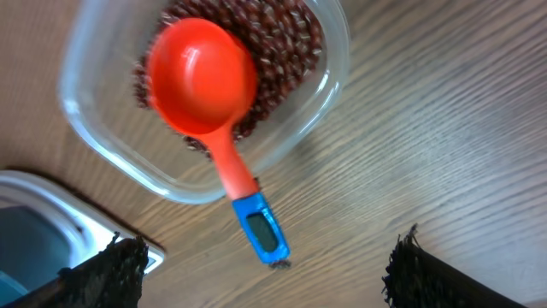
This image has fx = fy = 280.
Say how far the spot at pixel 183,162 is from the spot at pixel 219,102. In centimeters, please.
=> Approximately 12.3 centimeters.
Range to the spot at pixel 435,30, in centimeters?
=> I'd estimate 17.1 centimeters.
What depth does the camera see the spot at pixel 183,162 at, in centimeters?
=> It's roughly 27.0 centimeters from the lens.
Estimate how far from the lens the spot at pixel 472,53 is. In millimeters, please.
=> Estimated at 174 millimeters.
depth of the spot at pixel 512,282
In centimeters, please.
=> Around 27.8 centimeters.
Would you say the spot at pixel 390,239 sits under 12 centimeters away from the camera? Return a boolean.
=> False
